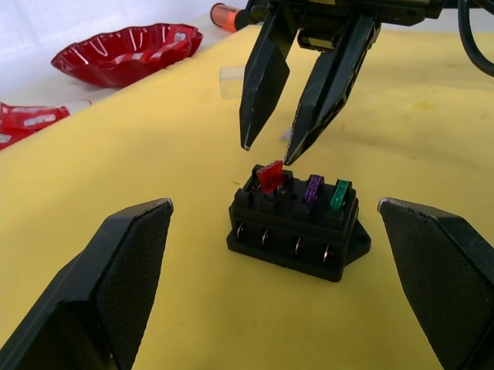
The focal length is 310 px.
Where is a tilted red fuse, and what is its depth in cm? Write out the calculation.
Pixel: (268, 176)
Opposite edges: (259, 183), (283, 171)
Size in the image = sqrt((283 - 259)**2 + (183 - 171)**2) = 27 px
Physical size ~ 1.5 cm
Depth = focal length * physical size / size in the image = 310 * 1.5 / 27 = 17.2 cm
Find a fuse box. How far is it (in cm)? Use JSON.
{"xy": [296, 227], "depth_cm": 15.2}
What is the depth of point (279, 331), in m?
0.133
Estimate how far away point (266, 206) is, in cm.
15.7
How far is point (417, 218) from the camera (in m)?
0.082
